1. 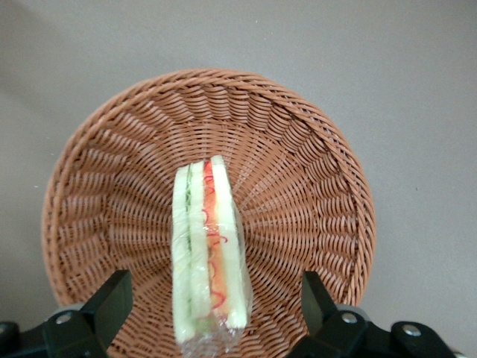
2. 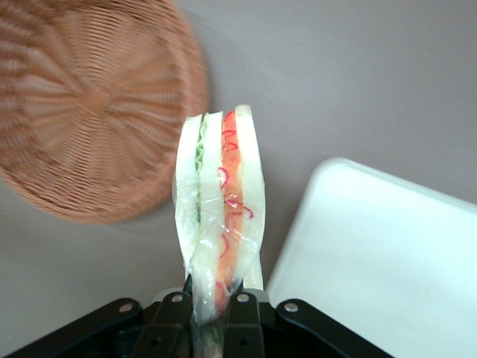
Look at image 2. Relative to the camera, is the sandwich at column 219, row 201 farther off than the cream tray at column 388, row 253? No.
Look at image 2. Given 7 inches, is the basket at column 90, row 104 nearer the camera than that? No.
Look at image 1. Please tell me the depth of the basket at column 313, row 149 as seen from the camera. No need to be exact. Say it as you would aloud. Ten inches.
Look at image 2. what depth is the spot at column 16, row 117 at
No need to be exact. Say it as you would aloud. Fifteen inches.
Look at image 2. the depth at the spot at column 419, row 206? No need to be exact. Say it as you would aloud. Fourteen inches.
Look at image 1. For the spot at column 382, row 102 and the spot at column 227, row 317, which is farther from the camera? The spot at column 382, row 102.
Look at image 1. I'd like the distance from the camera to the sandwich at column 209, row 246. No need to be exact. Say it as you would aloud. Eight inches.
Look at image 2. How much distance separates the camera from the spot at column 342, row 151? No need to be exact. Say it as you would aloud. Fourteen inches.
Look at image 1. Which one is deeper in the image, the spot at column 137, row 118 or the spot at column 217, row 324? The spot at column 137, row 118.
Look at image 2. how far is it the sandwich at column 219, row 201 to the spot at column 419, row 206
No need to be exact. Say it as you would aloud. Twelve inches.
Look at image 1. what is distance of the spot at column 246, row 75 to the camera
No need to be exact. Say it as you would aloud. Nine inches.
